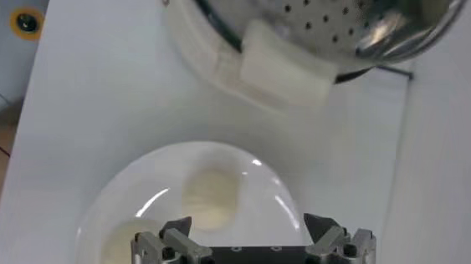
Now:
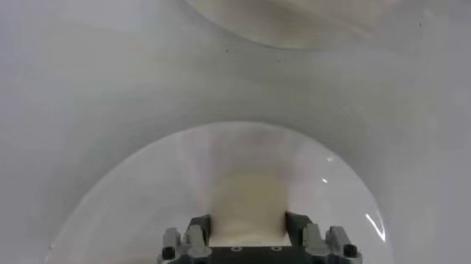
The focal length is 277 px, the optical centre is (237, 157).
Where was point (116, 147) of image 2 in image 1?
[135, 147]
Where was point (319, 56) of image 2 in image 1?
[271, 105]
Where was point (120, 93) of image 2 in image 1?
[142, 115]
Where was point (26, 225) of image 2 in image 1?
[73, 188]
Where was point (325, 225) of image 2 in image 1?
[261, 213]
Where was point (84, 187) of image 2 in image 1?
[112, 170]
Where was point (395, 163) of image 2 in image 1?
[314, 180]
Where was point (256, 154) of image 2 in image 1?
[221, 162]
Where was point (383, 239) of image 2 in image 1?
[296, 226]
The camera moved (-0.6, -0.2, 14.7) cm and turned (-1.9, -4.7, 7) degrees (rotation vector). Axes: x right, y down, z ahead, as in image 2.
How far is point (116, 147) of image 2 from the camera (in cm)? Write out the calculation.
Same point in image 1: (135, 147)
Lens distortion: small
Corrected for the turn = (135, 147) rotated by (1.9, 4.7, -7) degrees = (159, 149)
Shift in x = 159 − 116 = 43 px
Pixels from centre = 159 − 237 = -78 px
Depth = (focal length × move right − pixels from centre × move ahead) / shift = (277 × (-0.6) − (-78) × 14.7) / 43 = (-166.2 − (-1146.6)) / 43 = 980.4 / 43 = 22.8 cm
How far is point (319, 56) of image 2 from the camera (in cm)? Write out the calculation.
Same point in image 1: (271, 105)
Lens distortion: small
Corrected for the turn = (271, 105) rotated by (1.9, 4.7, -7) degrees = (287, 89)
Shift in y = 89 − 56 = 33 px
Pixels from centre = 89 − 157 = -68 px
Depth = (focal length × move down − pixels from centre × move ahead) / shift = (277 × (-0.2) − (-68) × 14.7) / 33 = (-55.4 − (-999.6)) / 33 = 944.2 / 33 = 28.6 cm
